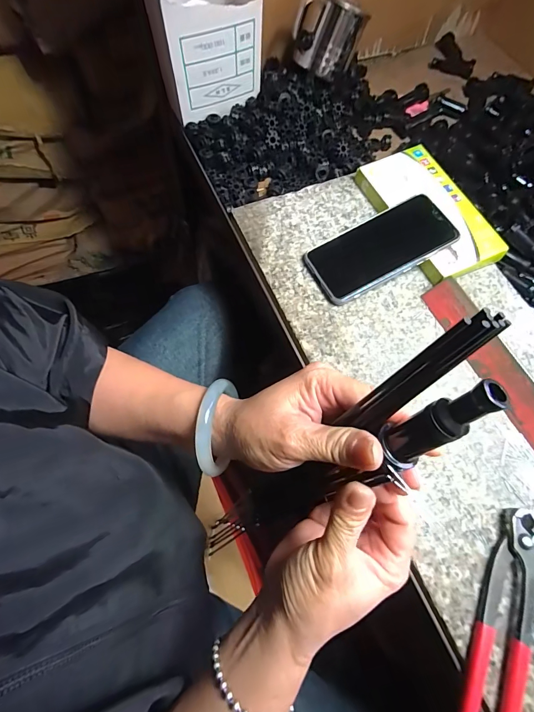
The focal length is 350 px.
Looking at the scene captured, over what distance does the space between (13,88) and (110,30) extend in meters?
0.241

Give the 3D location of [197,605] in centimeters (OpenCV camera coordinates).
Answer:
(-7.3, 26.3, 37.2)

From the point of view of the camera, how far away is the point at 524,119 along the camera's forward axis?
1.658 ft

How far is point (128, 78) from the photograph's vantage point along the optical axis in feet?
2.572

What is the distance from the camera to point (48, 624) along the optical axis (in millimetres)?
183

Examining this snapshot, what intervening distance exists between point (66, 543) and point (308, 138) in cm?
51.7

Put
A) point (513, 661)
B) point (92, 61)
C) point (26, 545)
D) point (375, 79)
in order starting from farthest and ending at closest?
point (92, 61)
point (375, 79)
point (513, 661)
point (26, 545)

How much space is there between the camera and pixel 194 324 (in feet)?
1.629

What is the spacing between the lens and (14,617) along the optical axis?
0.168m

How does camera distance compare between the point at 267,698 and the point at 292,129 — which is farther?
the point at 292,129

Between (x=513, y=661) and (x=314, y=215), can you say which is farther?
(x=314, y=215)

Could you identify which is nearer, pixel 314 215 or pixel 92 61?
pixel 314 215

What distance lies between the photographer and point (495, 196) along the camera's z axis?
445 millimetres

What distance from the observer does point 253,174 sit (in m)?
0.468

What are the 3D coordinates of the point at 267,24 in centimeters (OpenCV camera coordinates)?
(0.0, -47.1, 50.1)

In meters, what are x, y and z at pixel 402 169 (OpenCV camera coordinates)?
(0.167, -0.229, 0.434)

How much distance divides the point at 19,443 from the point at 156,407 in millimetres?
88

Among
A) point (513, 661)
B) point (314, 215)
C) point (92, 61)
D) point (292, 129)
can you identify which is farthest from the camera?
point (92, 61)

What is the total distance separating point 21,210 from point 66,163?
0.244m

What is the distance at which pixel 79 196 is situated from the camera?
3.412ft

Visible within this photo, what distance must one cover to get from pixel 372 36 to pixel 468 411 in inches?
27.41

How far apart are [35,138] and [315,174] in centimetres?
76.9

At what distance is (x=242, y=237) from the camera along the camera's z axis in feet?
1.372
